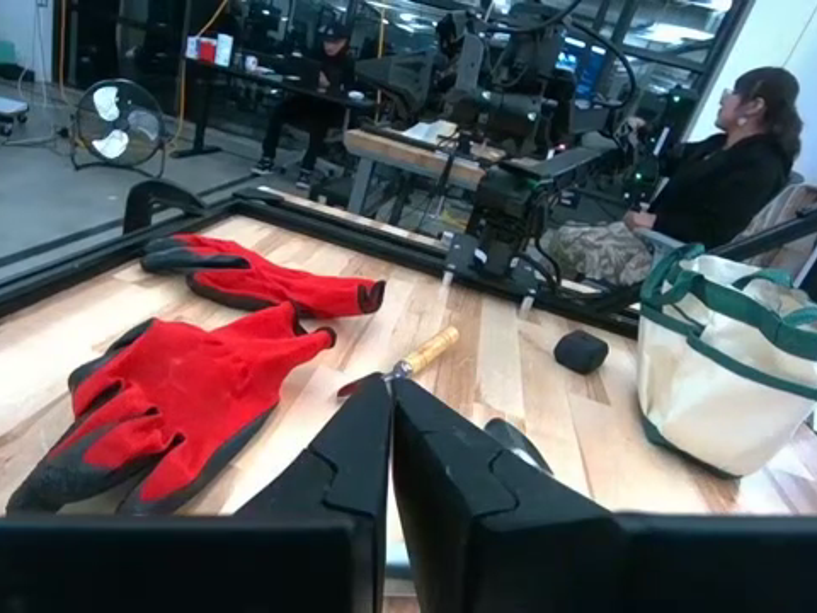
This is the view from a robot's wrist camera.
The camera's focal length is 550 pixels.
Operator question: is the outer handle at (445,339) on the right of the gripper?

yes

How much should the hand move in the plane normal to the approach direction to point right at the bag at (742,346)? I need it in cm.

right 28, then down 10

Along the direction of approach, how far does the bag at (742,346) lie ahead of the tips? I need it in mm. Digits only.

270

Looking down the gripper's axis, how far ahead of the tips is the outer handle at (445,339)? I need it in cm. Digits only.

39

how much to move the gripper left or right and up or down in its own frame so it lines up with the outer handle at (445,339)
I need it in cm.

right 9, then down 15

